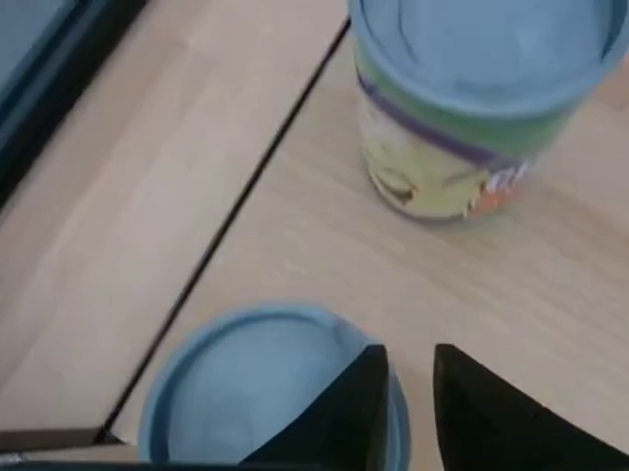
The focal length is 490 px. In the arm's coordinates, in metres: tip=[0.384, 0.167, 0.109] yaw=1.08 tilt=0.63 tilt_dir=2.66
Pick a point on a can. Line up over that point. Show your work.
Can: pixel (460, 123)
Going straight down, the gripper lands at: (394, 383)
Offset right in the picture ≈ 0.012 m
Offset up in the picture ≈ 0.048 m
Picture right, in the arm's axes = (cos(yaw), sin(yaw)) = (cos(1.08), sin(1.08)) = (0.471, 0.882)
Picture up, in the arm's axes = (-sin(yaw), cos(yaw)) = (-0.882, 0.471)
Move = offset right × picture right + offset up × picture up = 0.012 × (0.471, 0.882) + 0.048 × (-0.882, 0.471) = (-0.037, 0.033) m
Goal = tip + move = (0.384, 0.167) + (-0.037, 0.033) = (0.347, 0.200) m
Distance to move = √((-0.037)² + 0.033²) = 0.050 m
Lined up already (within 0.02 m)? 0.050 ≥ 0.02, so no
